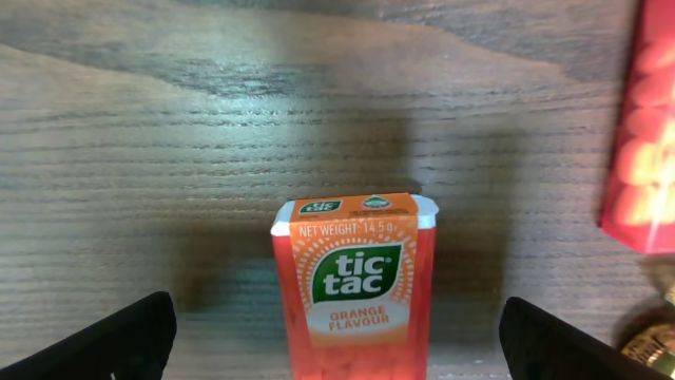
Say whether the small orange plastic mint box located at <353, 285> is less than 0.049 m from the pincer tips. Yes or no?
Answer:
yes
